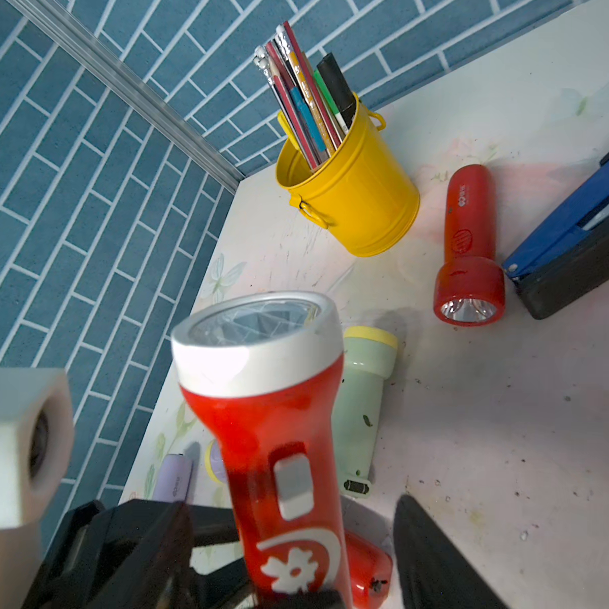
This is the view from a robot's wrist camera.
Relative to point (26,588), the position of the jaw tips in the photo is higher.
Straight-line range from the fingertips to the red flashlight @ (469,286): 200 millimetres.
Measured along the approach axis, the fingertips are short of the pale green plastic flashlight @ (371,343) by 173 millimetres.
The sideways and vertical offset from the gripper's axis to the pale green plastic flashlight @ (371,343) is 69 millimetres to the right and 53 millimetres down.
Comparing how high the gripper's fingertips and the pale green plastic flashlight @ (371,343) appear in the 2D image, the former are lower.
